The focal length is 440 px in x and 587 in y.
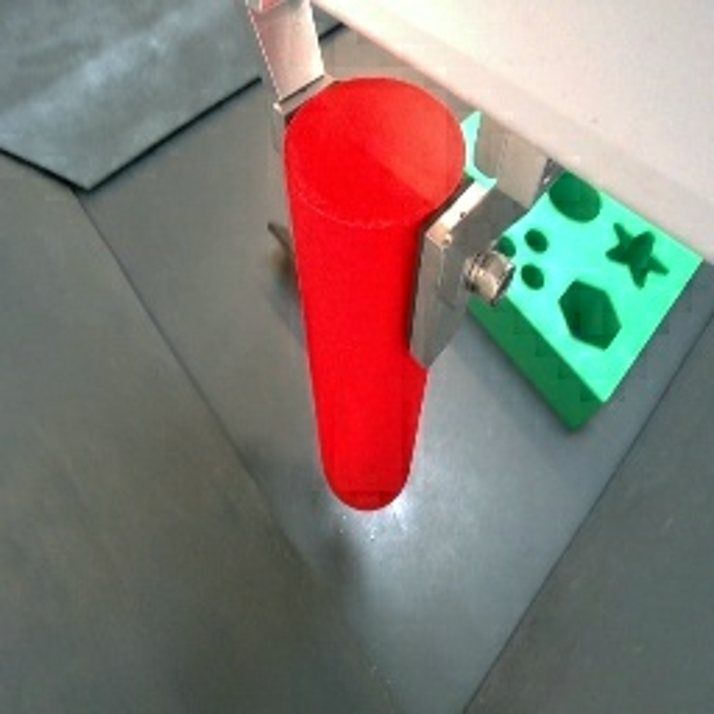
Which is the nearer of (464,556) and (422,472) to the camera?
(464,556)

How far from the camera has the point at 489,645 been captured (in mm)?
319

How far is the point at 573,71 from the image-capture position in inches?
2.57

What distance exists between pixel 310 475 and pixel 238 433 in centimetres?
6.8

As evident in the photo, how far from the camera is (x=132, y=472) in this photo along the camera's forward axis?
0.285 metres

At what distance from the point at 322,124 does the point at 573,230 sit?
350 millimetres

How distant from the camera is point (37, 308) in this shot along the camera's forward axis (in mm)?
324

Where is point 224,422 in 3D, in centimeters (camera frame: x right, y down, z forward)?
(-10.7, 4.2, 37.3)

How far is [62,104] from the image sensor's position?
1.426 ft

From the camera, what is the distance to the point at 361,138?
0.405 ft

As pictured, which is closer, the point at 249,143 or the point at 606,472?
the point at 606,472

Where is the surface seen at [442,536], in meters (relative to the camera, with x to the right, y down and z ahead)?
(0.074, 0.108, 0.346)

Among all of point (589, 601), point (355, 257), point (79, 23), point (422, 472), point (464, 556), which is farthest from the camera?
point (79, 23)

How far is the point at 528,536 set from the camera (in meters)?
0.348

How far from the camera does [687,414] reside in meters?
0.362

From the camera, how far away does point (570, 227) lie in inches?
15.75

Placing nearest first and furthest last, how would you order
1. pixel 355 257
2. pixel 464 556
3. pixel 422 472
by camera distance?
1. pixel 355 257
2. pixel 464 556
3. pixel 422 472

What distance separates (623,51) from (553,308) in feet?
1.096

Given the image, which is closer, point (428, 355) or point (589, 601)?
point (428, 355)

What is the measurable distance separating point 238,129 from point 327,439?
1.305ft

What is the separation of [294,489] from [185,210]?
0.254 meters

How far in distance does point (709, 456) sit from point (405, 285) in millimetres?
337

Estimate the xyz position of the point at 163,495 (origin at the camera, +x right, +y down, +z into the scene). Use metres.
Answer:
(-0.124, 0.069, 0.288)
